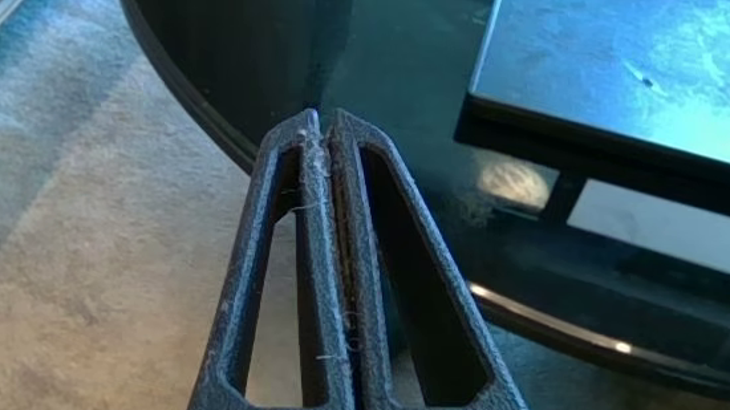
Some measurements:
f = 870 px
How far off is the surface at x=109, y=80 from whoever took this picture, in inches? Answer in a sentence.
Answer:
Along the camera's viewing axis, the surface at x=109, y=80 is 47 inches out.
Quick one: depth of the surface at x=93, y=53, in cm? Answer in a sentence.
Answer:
Looking through the camera, the surface at x=93, y=53 is about 123 centimeters away.
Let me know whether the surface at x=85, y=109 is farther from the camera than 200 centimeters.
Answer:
nope
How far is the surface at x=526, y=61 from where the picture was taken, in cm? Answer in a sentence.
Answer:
Looking through the camera, the surface at x=526, y=61 is about 60 centimeters away.
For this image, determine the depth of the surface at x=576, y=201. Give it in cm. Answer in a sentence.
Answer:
Along the camera's viewing axis, the surface at x=576, y=201 is 52 centimeters out.
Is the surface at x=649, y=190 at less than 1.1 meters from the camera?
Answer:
yep
